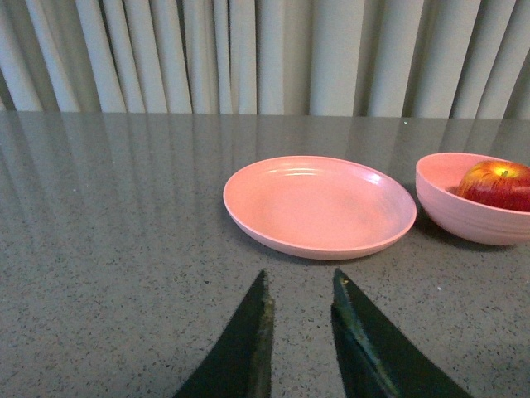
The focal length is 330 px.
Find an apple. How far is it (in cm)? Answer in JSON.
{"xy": [493, 182], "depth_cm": 30.3}
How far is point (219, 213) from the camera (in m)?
0.36
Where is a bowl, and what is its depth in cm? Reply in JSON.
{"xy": [479, 223], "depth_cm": 27.9}
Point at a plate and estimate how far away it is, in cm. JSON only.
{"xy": [317, 207], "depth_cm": 36.5}
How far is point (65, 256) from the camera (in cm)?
29.2
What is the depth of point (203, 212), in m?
0.36
